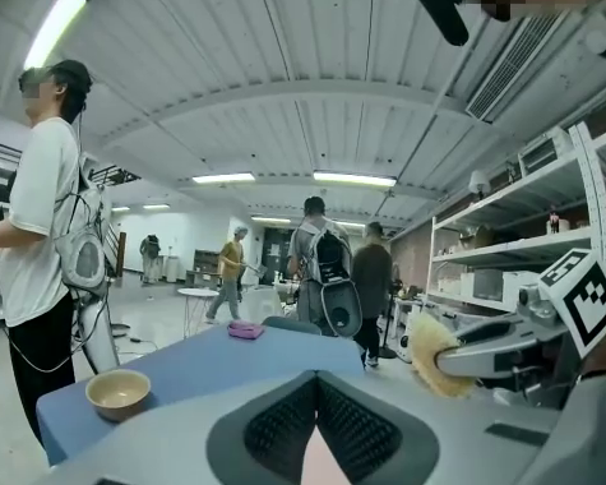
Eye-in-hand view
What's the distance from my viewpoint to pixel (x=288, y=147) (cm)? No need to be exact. approximately 283cm
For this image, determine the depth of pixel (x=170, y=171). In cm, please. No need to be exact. approximately 361cm
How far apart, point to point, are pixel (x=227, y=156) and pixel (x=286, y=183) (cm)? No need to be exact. approximately 116cm
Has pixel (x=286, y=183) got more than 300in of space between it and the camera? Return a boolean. false
